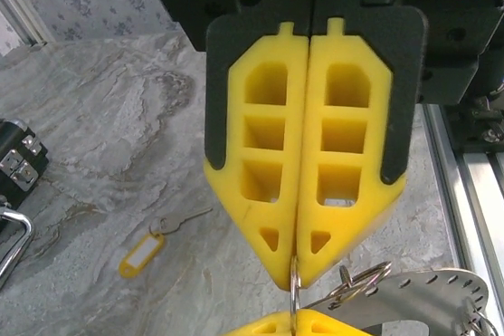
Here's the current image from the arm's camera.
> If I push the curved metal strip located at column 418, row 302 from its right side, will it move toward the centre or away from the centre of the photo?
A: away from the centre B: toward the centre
B
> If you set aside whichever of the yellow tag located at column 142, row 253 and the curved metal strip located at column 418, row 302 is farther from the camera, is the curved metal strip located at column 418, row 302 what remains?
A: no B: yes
B
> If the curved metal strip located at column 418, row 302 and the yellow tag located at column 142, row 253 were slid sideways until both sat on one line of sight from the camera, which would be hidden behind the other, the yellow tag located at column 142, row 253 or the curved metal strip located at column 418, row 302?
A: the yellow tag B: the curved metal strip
A
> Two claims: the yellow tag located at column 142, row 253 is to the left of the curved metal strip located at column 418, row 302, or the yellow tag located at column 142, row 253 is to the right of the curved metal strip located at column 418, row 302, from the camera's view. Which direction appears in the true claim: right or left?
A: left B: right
A
